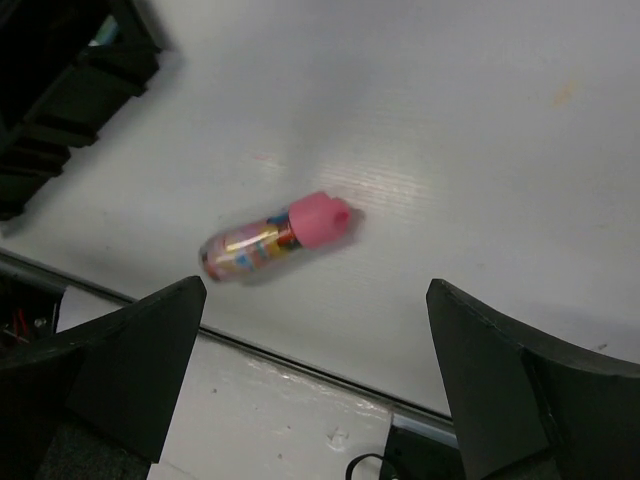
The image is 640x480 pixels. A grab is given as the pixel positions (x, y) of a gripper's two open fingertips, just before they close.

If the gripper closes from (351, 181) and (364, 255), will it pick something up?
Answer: No

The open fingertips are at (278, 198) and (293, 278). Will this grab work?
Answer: Yes

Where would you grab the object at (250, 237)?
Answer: [[271, 209], [290, 270]]

